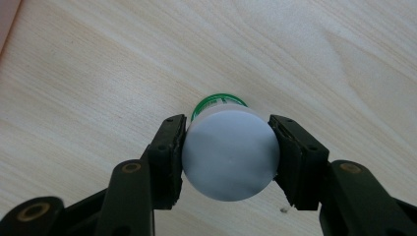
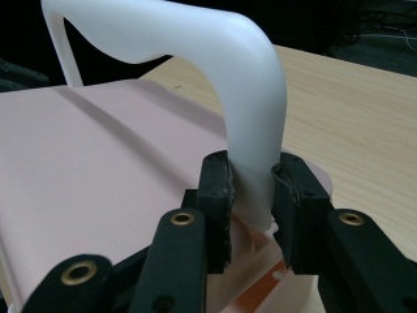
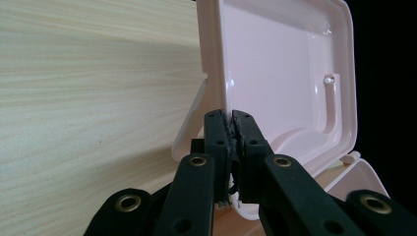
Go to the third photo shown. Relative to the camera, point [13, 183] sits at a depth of 16.2 cm.
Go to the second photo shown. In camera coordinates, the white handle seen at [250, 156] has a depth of 9.2 cm.
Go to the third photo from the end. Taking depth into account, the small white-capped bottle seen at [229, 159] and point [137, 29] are 9.5 cm apart.
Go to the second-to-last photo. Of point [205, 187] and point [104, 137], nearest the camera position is point [205, 187].
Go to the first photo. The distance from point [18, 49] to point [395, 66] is 22.9 cm.
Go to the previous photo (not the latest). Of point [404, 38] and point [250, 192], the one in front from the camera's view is point [250, 192].
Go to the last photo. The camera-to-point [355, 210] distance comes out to 5.6 cm.
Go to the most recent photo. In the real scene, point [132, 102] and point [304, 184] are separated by 22.4 cm, point to point.
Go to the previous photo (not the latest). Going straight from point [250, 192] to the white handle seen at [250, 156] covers 1.4 cm.
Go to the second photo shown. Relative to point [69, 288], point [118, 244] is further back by 4.6 cm.
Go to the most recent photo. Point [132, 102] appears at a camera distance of 24.9 cm.
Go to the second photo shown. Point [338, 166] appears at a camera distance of 34.5 cm.
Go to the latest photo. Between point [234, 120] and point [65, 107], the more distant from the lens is point [65, 107].
